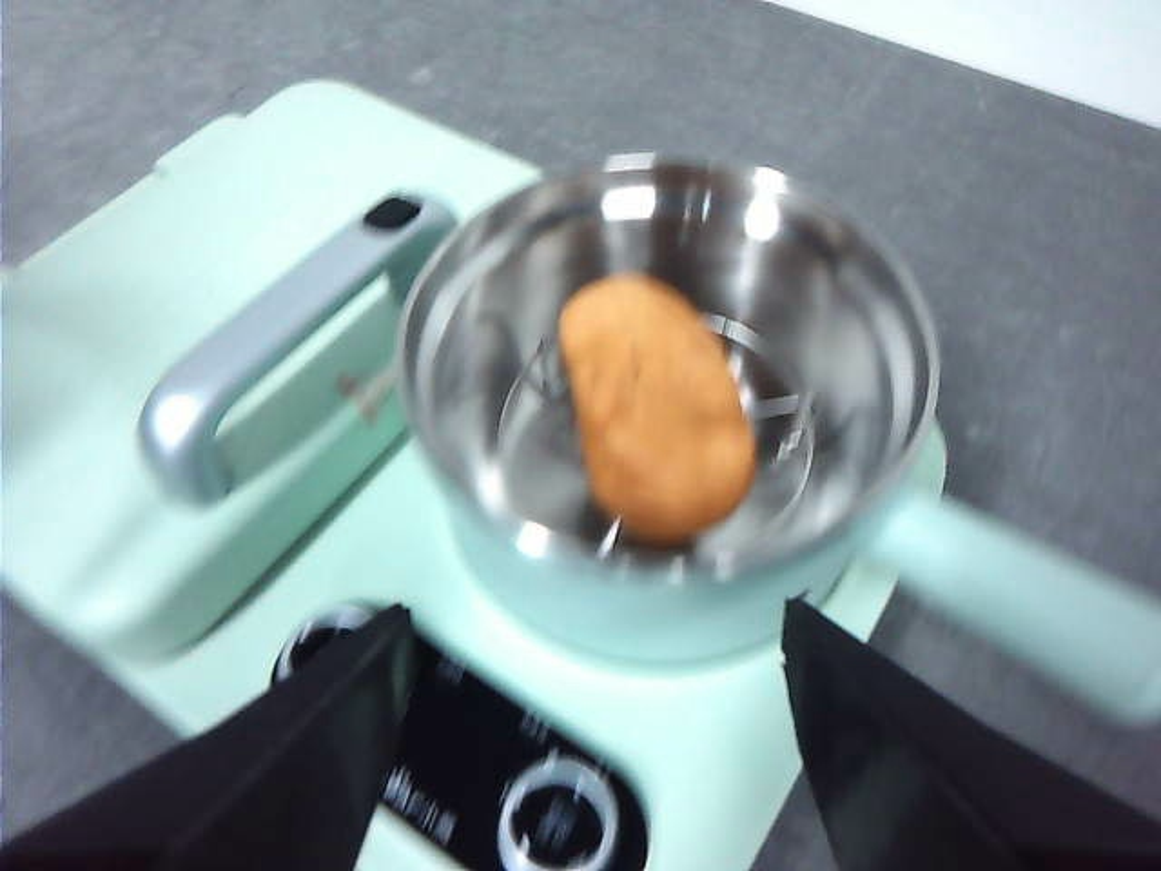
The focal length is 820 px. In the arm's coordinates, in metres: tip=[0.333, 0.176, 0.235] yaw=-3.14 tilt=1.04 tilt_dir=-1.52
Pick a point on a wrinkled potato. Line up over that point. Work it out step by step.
Wrinkled potato: at (666, 436)
Where the gripper would land: (629, 848)
Error right in the image ≈ 0.014 m
Error up in the image ≈ 0.087 m
Image right, in the arm's axes = (cos(yaw), sin(yaw)) = (cos(-3.14), sin(-3.14)) = (-1.000, -0.002)
Image up, in the arm's axes = (-sin(yaw), cos(yaw)) = (0.002, -1.000)
Move = error right × image right + error up × image up = 0.014 × (-1.000, -0.002) + 0.087 × (0.002, -1.000) = (-0.014, -0.087) m
New position = tip + move = (0.333, 0.176) + (-0.014, -0.087) = (0.319, 0.089) m
Length of the move = √((-0.014)² + (-0.087)²) = 0.088 m
Lined up to begin with (within 0.02 m)? 0.088 ≥ 0.02, so no
